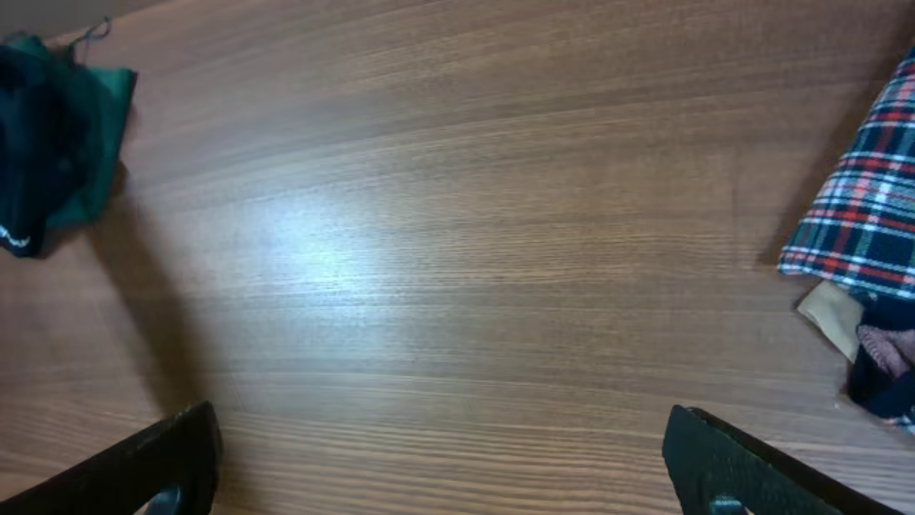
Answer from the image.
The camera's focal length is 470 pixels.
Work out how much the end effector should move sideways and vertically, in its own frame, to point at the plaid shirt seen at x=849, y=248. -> 26.1 cm to the right, 5.0 cm down
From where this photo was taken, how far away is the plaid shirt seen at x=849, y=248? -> 30.3 cm
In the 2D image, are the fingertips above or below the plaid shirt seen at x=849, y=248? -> below
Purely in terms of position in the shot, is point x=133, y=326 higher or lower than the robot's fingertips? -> higher
